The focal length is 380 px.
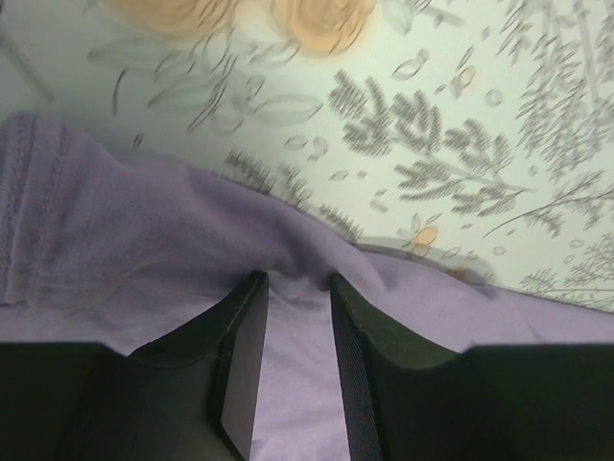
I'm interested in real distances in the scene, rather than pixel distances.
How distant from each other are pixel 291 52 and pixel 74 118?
0.203 feet

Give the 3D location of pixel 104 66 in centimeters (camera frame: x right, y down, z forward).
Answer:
(-5.0, -4.3, 9.5)

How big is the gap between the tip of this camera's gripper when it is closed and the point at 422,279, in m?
0.067

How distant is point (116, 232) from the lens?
0.114m

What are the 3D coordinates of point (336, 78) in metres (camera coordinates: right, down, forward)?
(0.011, -0.047, 0.114)

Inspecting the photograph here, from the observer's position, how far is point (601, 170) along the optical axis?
176 millimetres

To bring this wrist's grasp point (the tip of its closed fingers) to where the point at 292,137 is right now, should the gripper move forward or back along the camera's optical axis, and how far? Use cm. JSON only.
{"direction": "back", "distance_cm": 2.8}

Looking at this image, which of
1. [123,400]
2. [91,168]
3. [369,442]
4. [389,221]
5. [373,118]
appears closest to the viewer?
[123,400]

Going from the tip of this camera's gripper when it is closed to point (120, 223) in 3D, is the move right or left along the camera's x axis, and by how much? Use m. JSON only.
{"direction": "left", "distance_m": 0.053}

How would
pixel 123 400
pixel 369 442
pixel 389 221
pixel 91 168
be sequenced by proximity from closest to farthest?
pixel 123 400 < pixel 369 442 < pixel 91 168 < pixel 389 221

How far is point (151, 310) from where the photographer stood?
0.136 metres

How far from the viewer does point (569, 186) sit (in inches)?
6.94

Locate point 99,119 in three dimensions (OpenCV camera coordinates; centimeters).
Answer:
(-5.4, -3.1, 10.1)

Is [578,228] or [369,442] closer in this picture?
[369,442]

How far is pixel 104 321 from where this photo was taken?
0.132m

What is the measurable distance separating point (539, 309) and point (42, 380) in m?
0.266

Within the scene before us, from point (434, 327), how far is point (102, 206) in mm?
173

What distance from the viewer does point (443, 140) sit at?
0.139m

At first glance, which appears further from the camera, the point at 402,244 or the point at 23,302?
the point at 402,244

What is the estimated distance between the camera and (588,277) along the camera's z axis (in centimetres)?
23.2

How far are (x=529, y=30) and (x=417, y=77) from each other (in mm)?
42

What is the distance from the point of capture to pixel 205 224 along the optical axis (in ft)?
0.403

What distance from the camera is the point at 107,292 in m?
0.126

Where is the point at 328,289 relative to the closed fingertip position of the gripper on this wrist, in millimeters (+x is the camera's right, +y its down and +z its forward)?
(13, 5, 7)

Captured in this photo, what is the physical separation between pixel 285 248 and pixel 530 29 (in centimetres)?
11.1

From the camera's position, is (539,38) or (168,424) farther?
(539,38)

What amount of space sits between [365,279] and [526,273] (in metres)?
0.109
